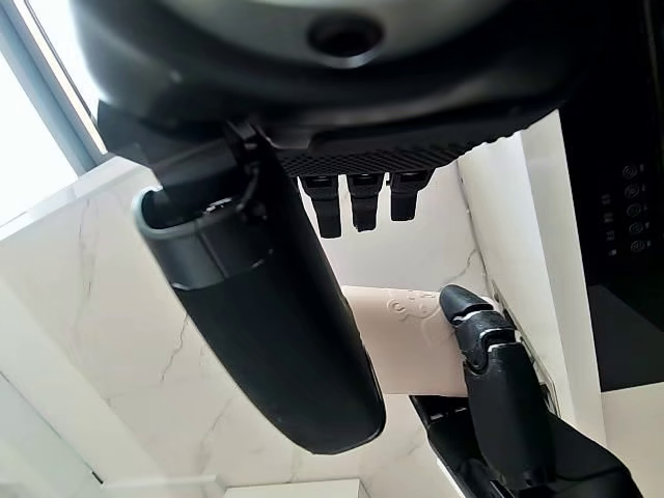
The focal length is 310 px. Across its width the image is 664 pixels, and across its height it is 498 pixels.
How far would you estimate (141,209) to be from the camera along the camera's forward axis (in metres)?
0.062

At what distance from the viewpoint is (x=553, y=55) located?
0.045 meters

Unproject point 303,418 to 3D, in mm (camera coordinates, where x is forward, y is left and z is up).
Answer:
(86, 7, -43)

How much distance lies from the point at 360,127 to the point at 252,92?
0.019 m

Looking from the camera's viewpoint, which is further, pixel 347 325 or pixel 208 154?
pixel 347 325

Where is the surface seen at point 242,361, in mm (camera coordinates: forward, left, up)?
(75, 21, -24)

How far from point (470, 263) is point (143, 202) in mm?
913

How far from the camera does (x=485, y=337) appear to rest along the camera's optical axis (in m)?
0.163

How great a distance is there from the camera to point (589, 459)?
144mm

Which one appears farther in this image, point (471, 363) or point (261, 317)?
point (471, 363)

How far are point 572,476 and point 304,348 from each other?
0.552 feet

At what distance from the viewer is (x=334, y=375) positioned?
0.268ft

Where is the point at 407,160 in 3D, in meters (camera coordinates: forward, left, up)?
(0.074, -0.018, 0.024)

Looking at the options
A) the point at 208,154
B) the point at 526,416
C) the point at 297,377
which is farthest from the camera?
the point at 526,416

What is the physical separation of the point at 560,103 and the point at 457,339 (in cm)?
14.9

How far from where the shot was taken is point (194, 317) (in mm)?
72

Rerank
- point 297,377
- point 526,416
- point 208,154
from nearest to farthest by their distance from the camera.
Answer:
point 208,154
point 297,377
point 526,416

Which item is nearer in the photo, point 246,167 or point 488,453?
point 246,167

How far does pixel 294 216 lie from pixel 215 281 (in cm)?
2.2

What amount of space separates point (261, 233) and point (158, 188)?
0.023 m

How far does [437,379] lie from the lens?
187mm

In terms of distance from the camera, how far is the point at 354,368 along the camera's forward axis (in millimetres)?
86

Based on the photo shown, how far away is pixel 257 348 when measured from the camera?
0.239ft
